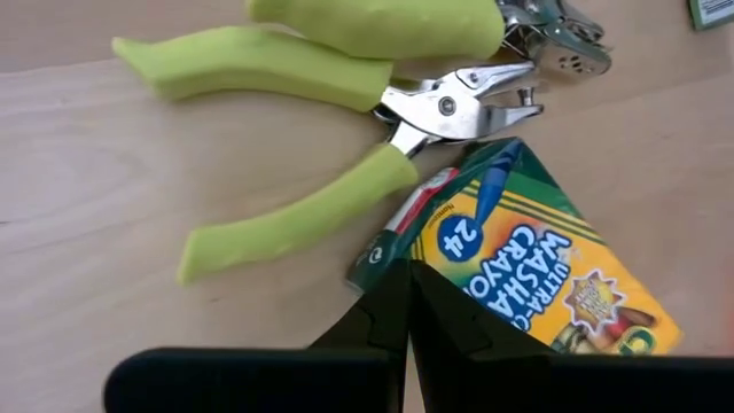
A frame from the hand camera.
Is it the surface at (421, 379) or the surface at (371, 205) that's closer to the camera? Format: JSON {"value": "surface at (421, 379)"}
From the camera's point of view, which is nearer: the surface at (207, 179) or the surface at (547, 161)? Format: JSON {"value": "surface at (207, 179)"}
does the surface at (164, 86) exceed 7 cm in distance from the camera
Format: JSON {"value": true}
is the surface at (153, 88) closer than 8 cm to the camera
Format: JSON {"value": false}
What is the depth value of the surface at (181, 215)? Give it in centimeters. Format: JSON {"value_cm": 10.9}
distance the surface at (421, 379) and the surface at (181, 215)
Give it in centimeters. Format: JSON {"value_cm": 8.1}
